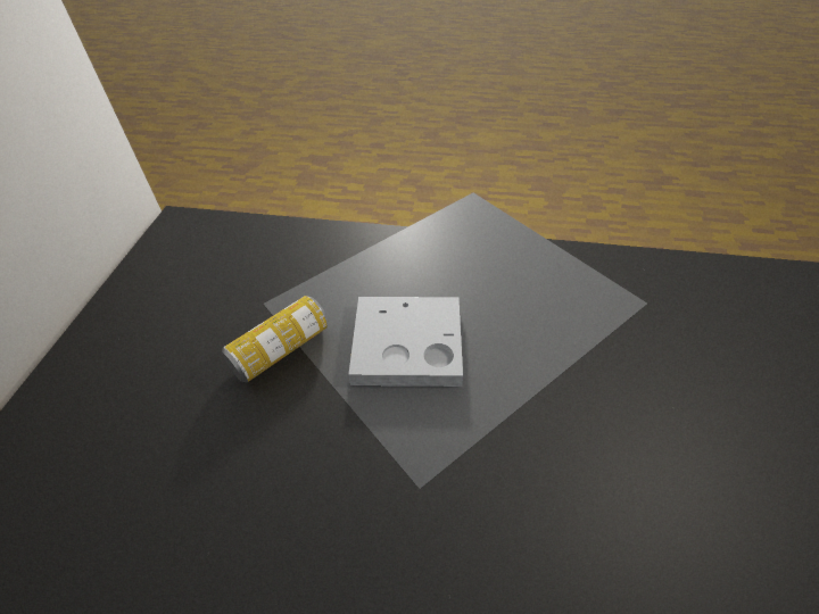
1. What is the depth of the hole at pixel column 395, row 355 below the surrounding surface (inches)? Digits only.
0.2
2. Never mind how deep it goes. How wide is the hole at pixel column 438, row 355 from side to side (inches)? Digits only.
1.5
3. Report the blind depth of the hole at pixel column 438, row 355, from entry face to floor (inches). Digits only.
0.4
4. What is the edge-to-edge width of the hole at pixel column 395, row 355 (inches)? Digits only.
1.4
